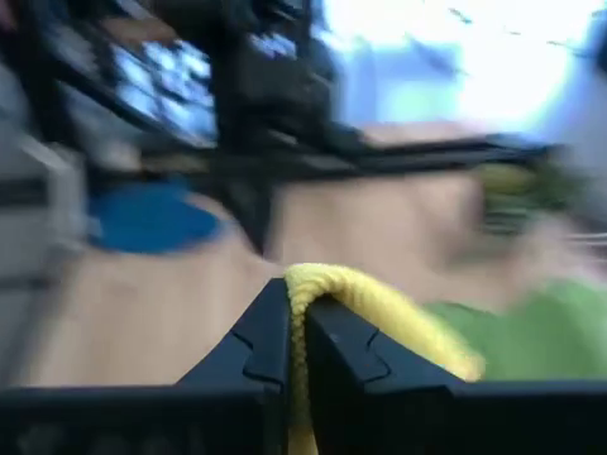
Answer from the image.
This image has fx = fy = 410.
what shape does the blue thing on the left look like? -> roughly oval
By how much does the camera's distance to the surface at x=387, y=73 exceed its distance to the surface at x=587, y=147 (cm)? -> 66.7
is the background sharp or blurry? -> very blurry
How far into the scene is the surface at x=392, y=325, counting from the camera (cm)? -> 9.2
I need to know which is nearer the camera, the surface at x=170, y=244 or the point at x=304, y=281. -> point at x=304, y=281
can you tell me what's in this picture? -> a dark gripper with a yellow, cloth-like strip at its jaws, in front of a blurry tan surface with a blue object, something green and dark equipment.
